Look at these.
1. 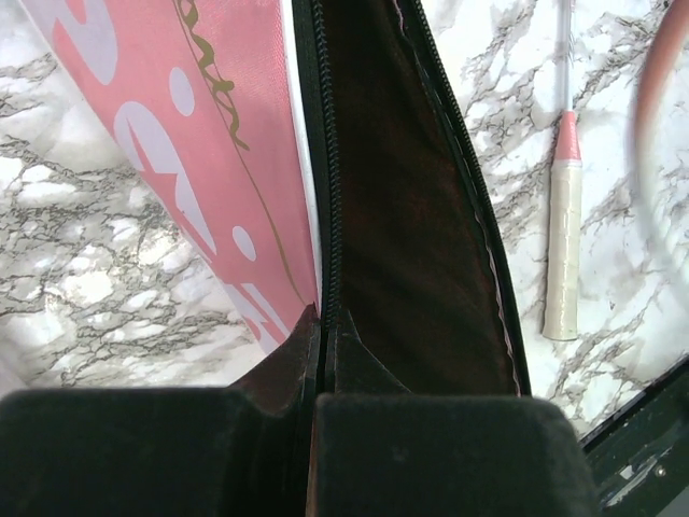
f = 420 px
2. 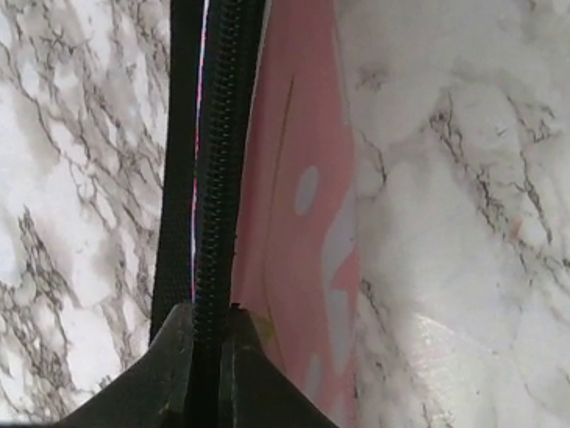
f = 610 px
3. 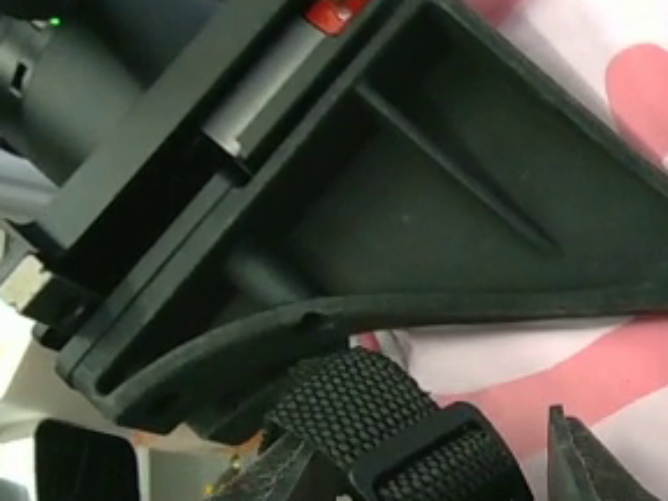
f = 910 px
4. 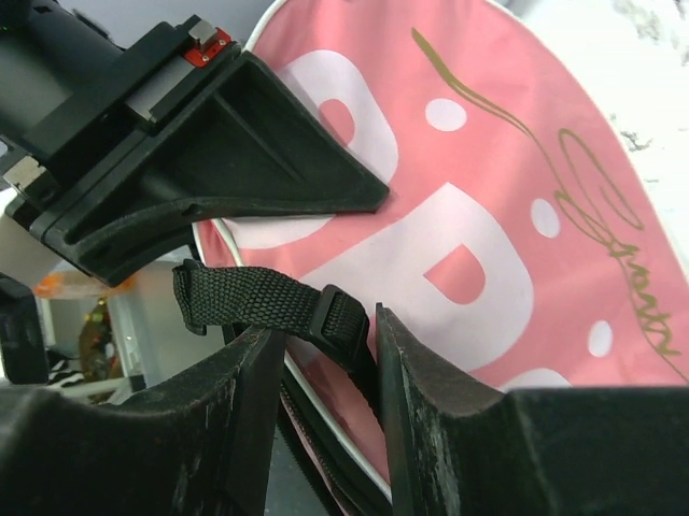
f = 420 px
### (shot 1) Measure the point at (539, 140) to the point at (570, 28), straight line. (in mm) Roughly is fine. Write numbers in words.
One hundred nine millimetres.

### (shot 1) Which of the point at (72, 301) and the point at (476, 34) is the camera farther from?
The point at (476, 34).

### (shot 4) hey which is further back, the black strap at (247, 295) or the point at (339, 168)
The point at (339, 168).

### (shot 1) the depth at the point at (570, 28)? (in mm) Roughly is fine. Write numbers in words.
Three hundred eighty-six millimetres.

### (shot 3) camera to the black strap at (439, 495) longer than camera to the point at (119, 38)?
No.

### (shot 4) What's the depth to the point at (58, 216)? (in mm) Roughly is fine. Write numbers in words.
One hundred twenty-nine millimetres.

